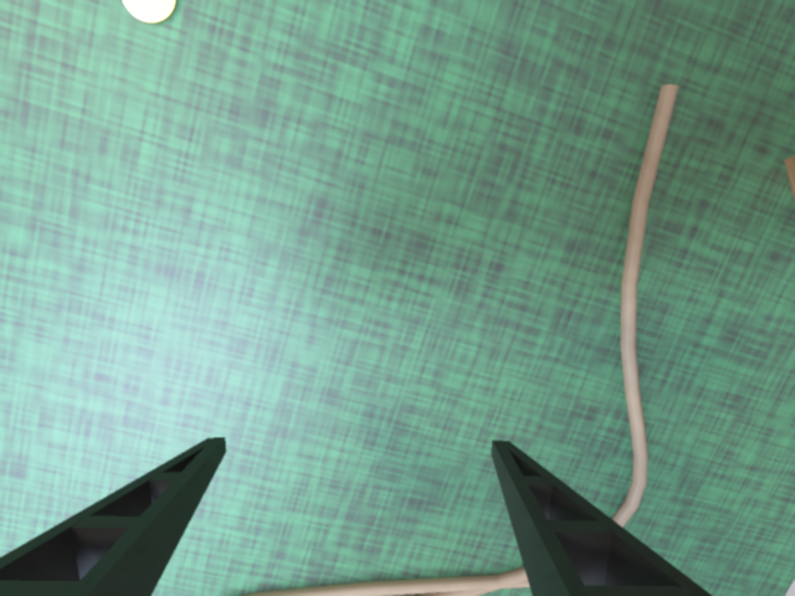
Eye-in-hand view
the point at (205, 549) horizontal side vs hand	Left
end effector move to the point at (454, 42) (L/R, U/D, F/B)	0.03 m right, then 0.12 m up, then 0.07 m forward
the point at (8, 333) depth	0.18 m
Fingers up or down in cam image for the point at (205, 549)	Down
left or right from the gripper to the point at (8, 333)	Left
